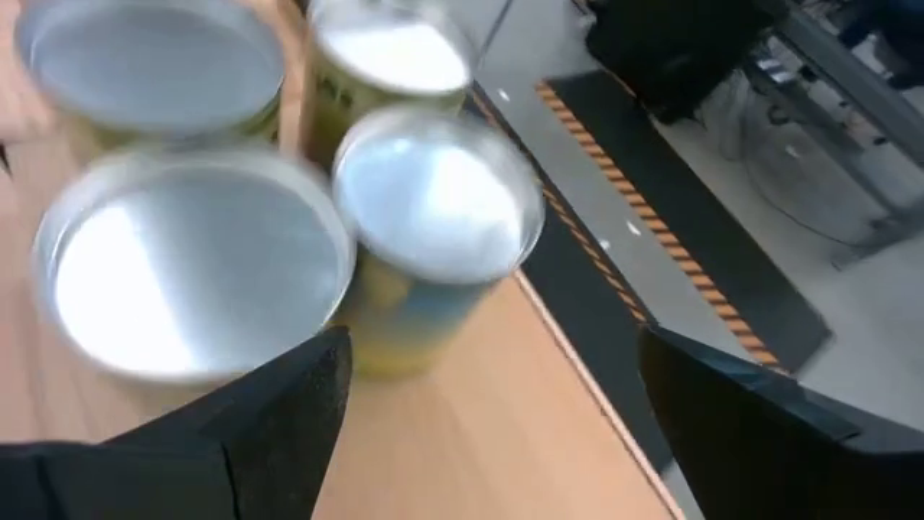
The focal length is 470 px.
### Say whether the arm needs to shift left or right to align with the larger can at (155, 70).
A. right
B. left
B

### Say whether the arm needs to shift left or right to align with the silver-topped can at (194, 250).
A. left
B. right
A

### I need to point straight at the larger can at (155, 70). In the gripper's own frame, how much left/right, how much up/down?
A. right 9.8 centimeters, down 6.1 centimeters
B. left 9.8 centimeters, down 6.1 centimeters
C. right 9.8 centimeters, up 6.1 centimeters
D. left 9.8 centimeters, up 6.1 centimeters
D

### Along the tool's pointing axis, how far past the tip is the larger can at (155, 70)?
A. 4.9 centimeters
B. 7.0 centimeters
A

